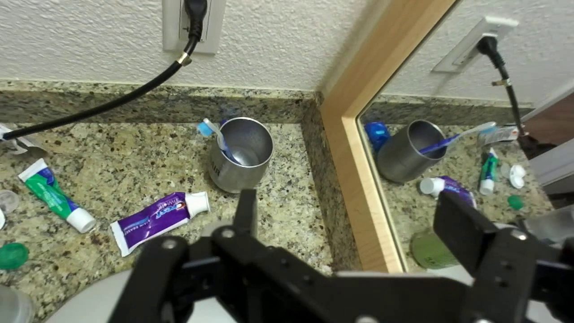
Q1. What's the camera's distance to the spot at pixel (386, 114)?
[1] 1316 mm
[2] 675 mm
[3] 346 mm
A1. 2

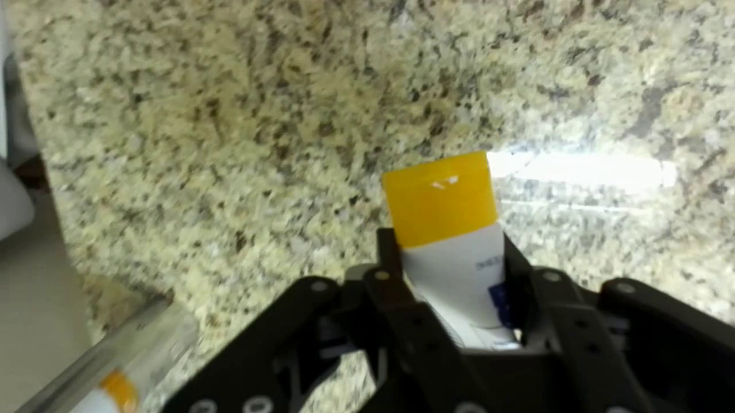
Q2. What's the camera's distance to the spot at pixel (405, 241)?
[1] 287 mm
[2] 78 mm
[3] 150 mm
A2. 3

